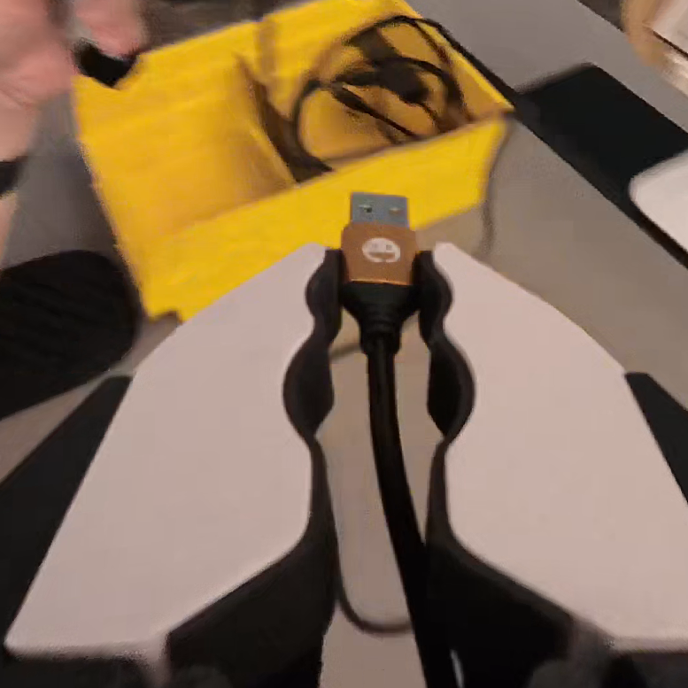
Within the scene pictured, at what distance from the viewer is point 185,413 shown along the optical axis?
92 mm

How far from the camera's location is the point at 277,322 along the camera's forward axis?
0.106m

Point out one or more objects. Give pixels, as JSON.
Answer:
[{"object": "usb cable", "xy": [374, 252]}]

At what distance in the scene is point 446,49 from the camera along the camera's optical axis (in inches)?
21.87

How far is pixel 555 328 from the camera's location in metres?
0.102

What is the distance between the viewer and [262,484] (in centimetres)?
8.1

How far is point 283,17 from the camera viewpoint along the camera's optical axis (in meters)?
0.602

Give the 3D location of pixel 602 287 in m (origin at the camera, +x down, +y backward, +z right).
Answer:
(-0.047, -0.533, 0.201)

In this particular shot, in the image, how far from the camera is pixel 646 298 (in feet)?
1.721

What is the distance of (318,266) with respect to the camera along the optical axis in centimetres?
11.8
